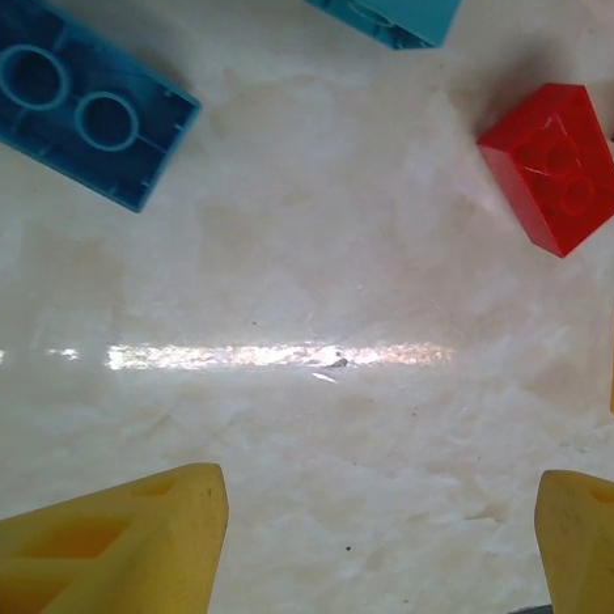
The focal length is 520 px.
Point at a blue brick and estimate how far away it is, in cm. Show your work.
Position in the image: (56, 93)
Endpoints: (24, 152), (93, 31)
Size in the image = √((93 - 24)² + (152 - 31)²) = 139 px
Physical size ≈ 3.1 cm
Depth = focal length · physical size / size in the image = 520 · 3.1 / 139 = 11.6 cm
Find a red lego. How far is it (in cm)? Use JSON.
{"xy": [546, 152], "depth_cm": 16.3}
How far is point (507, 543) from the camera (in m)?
0.28
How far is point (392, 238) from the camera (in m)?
0.18
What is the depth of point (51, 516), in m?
0.07
